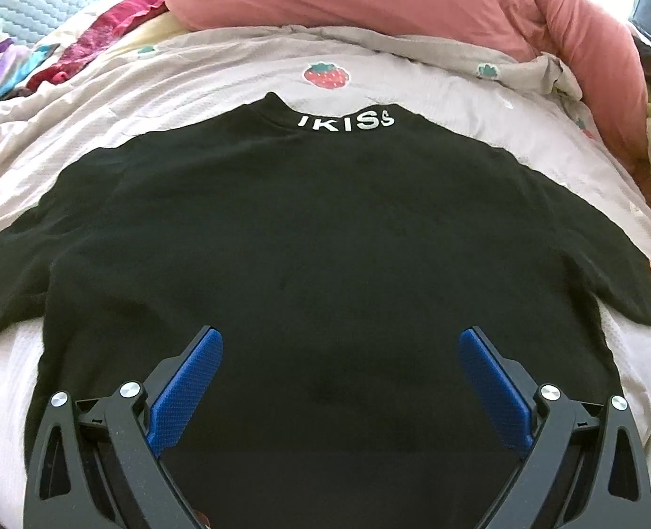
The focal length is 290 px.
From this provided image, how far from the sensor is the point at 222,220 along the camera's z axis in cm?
18.2

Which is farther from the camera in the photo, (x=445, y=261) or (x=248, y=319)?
(x=445, y=261)

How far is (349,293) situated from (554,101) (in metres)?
0.59

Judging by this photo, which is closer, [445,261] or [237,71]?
[445,261]

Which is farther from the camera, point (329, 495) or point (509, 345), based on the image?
point (509, 345)

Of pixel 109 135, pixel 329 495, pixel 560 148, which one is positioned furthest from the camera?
pixel 560 148

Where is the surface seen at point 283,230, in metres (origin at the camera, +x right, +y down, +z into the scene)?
(-0.027, -0.021, 0.183)

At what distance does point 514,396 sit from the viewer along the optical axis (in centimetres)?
6.5

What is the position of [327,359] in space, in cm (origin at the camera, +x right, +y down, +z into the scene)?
(0.1, 4.9, 14.4)

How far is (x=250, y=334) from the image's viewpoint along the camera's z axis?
0.482 feet

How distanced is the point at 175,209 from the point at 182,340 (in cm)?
9.4

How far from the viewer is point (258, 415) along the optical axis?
12.4 centimetres

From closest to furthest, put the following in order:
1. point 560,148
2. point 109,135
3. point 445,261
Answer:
point 445,261 → point 109,135 → point 560,148

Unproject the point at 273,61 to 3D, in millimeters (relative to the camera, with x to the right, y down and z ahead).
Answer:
(-73, -272, 318)

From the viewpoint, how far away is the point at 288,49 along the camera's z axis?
328mm

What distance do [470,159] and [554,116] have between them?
333mm

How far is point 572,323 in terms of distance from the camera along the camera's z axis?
15.9 centimetres

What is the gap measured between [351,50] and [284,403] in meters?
0.45

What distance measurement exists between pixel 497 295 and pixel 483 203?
82mm

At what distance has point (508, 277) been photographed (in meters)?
0.18

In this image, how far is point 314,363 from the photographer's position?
0.14 metres

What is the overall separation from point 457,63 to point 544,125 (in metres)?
0.17

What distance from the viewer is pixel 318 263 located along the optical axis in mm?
173
